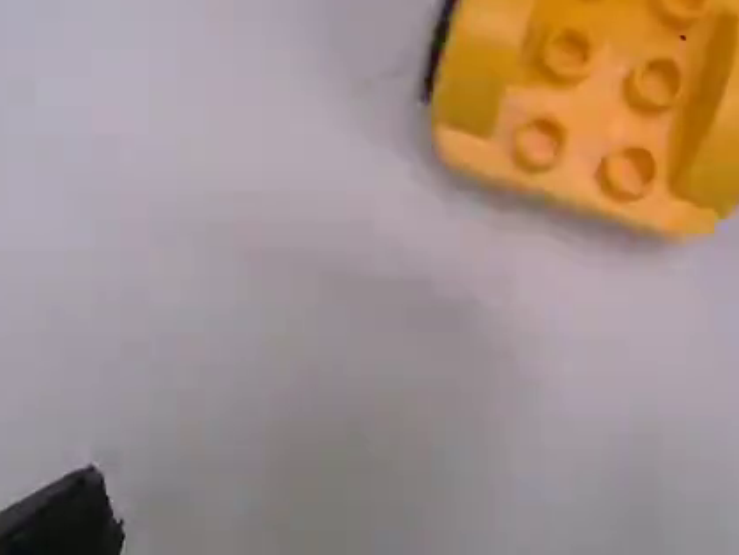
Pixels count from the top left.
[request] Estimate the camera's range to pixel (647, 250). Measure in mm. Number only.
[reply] 135
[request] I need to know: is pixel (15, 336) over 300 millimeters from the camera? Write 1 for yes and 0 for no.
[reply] 0
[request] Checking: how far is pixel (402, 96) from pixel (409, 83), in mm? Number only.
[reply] 3
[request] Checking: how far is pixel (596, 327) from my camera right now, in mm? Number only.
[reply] 135
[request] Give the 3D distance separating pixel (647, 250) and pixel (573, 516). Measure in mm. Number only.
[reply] 55
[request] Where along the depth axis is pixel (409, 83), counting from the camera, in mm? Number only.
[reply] 141
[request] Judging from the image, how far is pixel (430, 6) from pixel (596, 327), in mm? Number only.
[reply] 75
